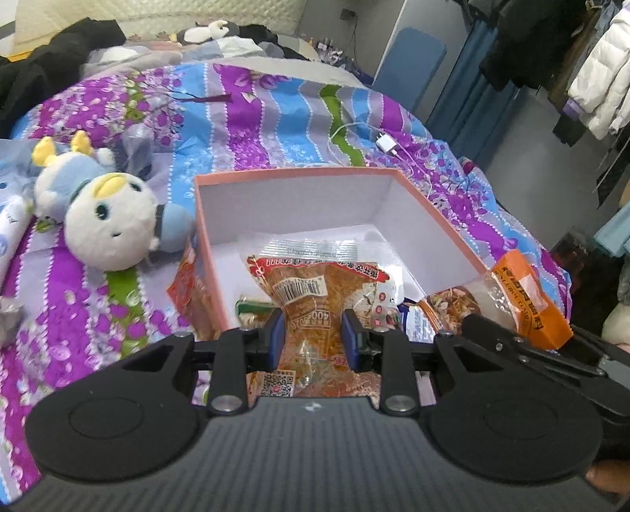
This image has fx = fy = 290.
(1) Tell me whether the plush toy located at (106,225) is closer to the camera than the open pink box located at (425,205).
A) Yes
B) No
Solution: A
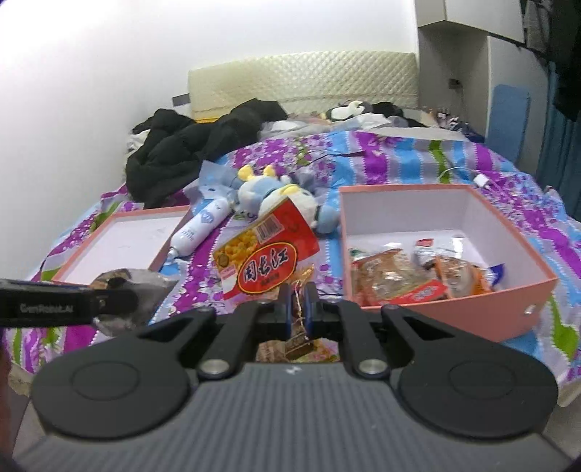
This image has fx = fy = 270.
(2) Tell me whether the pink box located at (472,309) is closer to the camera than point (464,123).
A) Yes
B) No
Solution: A
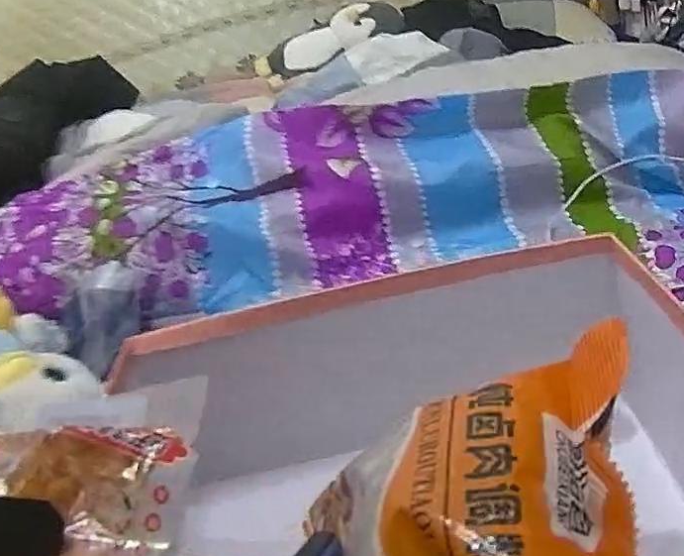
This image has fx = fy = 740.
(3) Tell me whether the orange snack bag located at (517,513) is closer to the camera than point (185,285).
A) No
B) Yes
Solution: B
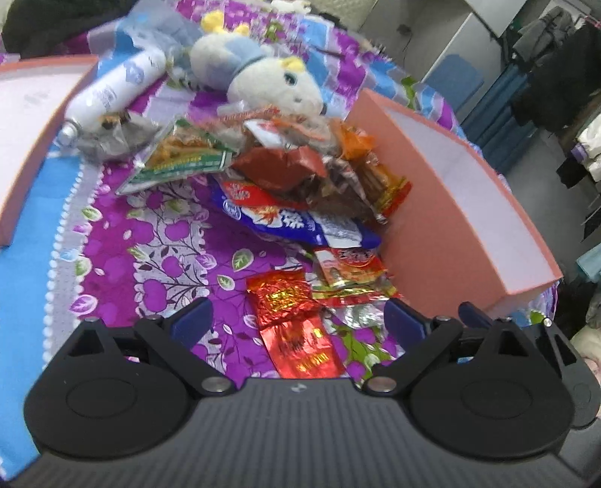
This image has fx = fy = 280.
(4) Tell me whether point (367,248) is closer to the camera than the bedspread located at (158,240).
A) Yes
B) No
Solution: B
